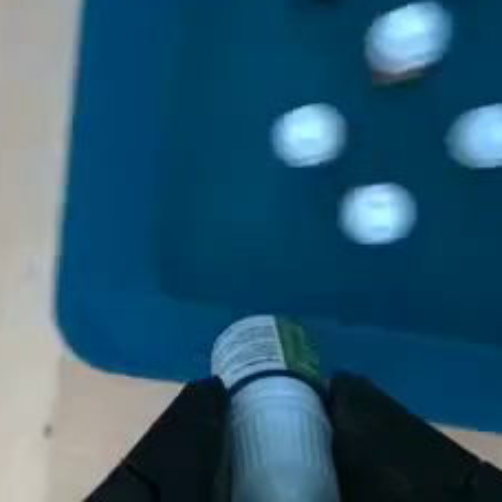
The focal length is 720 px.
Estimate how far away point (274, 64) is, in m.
0.25
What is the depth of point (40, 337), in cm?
28.7
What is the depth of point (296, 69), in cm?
25.3
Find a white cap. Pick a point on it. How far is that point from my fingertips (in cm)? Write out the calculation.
Where the fingertips would meet: at (268, 396), depth ~ 11.0 cm
White cap: at (492, 139), depth ~ 20.7 cm
Forward = object depth - fingertip depth = 20.7 - 11.0 = 9.7 cm
Right of the fingertips ~ 7.4 cm
Down from the fingertips ~ -5.8 cm
Total distance = sqrt(forward**2 + right**2 + down**2) = sqrt(9.7**2 + 7.4**2 + (-5.8)**2) = 13.5 cm
